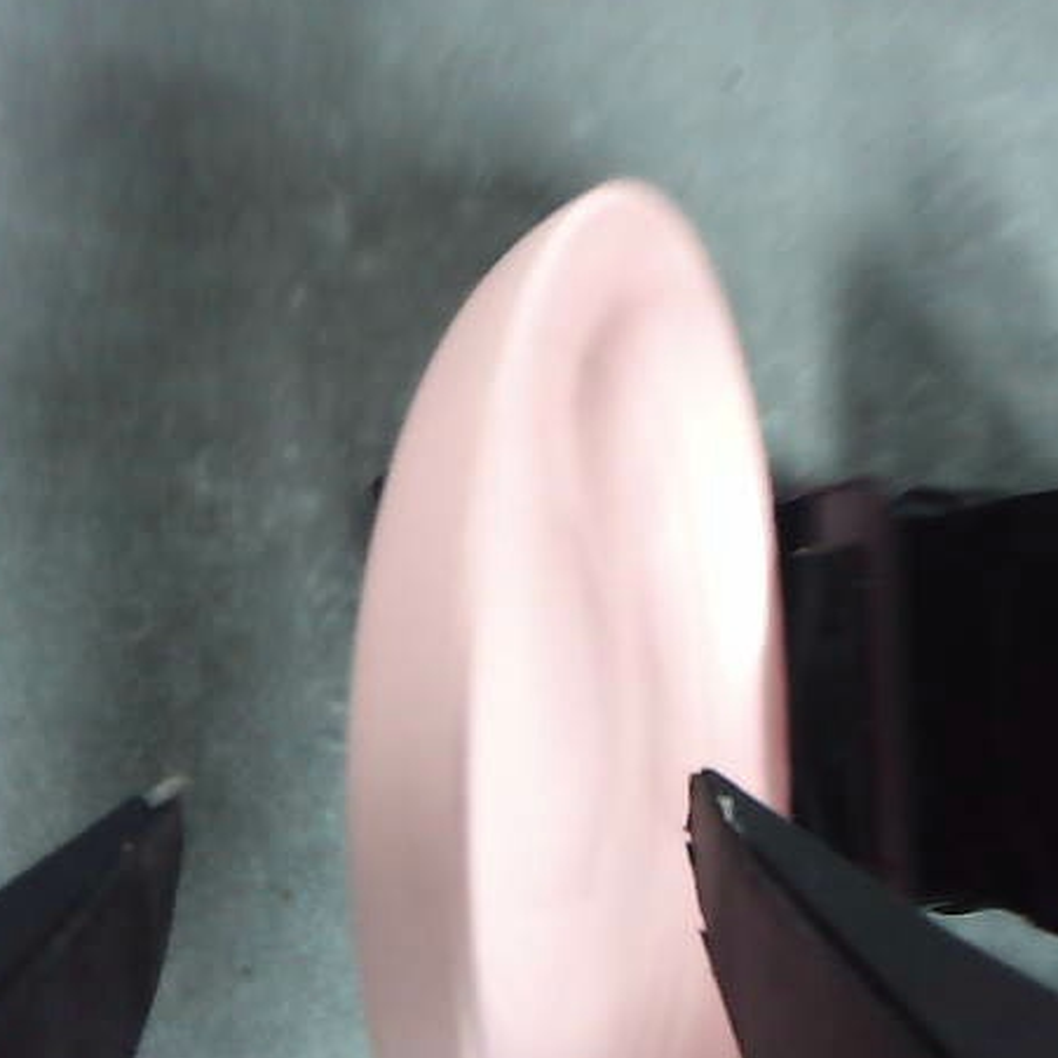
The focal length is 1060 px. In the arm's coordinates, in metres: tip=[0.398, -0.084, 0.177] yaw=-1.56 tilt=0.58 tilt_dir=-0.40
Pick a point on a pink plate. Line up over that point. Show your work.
Pink plate: pixel (611, 622)
Going straight down, the gripper lands at: (445, 808)
Offset right in the image ≈ 0.063 m
Offset up in the image ≈ 0.032 m
Image right, in the arm's axes = (cos(yaw), sin(yaw)) = (cos(-1.56), sin(-1.56)) = (0.011, -1.000)
Image up, in the arm's axes = (-sin(yaw), cos(yaw)) = (1.000, 0.011)
Move = offset right × image right + offset up × image up = 0.063 × (0.011, -1.000) + 0.032 × (1.000, 0.011) = (0.033, -0.063) m
Target = tip + move = (0.398, -0.084) + (0.033, -0.063) = (0.431, -0.147) m
Distance to move = √(0.033² + (-0.063)²) = 0.071 m
Lined up before moving (within 0.02 m)? 0.071 ≥ 0.02, so no
